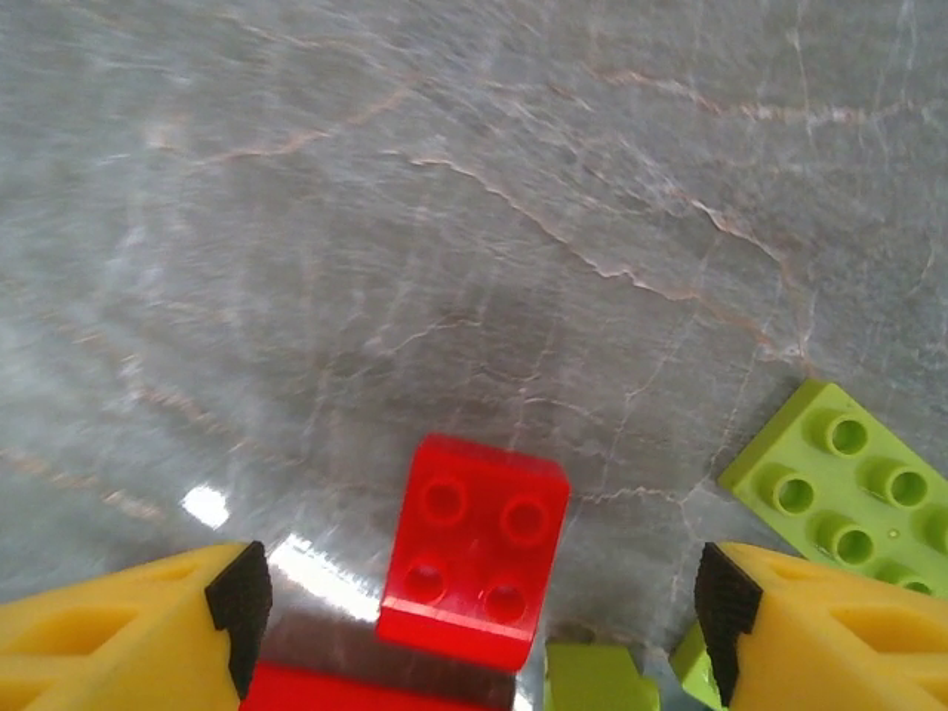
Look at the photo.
**Question:** How far away is the lime brick at (837,477) from the hand's fingertips?
**Answer:** Approximately 80 mm

**Question:** From the tips of the fingers, how far is it to the red two-by-two brick at (477,551)?
**Answer:** Approximately 19 mm

